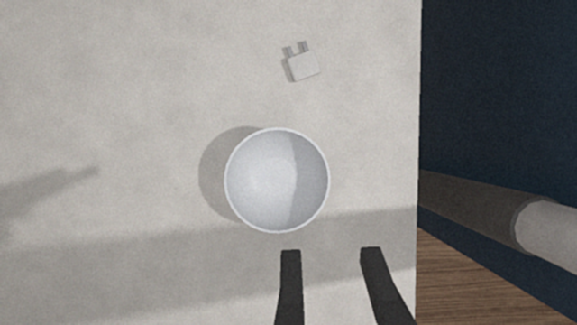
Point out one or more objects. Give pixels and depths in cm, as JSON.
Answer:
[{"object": "charger", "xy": [303, 63], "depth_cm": 43.1}, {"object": "bowl", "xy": [277, 180], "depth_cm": 45.1}]

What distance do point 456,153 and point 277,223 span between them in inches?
26.38

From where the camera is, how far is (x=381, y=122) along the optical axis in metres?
0.46

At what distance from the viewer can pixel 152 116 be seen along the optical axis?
43.6cm

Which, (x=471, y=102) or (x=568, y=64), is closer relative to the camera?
(x=568, y=64)

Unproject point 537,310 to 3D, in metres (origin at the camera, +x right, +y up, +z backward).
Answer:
(1.021, -0.604, -1.305)

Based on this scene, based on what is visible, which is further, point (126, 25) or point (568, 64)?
point (568, 64)

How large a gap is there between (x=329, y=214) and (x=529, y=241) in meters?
0.28

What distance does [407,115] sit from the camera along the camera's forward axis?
1.510 ft

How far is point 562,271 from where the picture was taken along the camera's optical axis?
0.57m

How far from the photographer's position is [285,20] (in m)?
0.44

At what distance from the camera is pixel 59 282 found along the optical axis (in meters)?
0.45

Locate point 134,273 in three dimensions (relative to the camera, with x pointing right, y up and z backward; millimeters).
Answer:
(-218, -158, -453)

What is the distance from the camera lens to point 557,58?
57.1cm

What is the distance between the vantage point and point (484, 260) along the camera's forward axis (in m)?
0.78

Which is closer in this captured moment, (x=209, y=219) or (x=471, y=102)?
(x=209, y=219)

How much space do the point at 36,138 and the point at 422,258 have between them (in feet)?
4.14

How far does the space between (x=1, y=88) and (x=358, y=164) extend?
49.2cm
